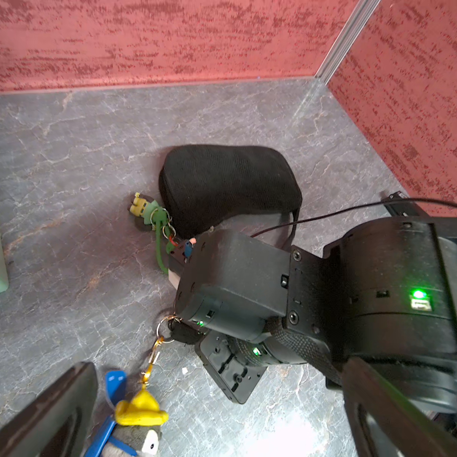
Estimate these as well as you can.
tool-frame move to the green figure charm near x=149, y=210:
Left by 0.104 metres, then down by 0.067 metres, then forward by 0.298 metres
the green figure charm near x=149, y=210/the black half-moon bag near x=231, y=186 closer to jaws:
The green figure charm
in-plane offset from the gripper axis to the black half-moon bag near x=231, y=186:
Right by 0.025 metres, then down by 0.059 metres
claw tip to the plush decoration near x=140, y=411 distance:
0.236 metres
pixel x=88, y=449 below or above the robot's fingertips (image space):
Below
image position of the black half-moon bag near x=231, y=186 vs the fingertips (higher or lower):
Higher
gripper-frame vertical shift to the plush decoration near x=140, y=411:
Down by 0.199 metres
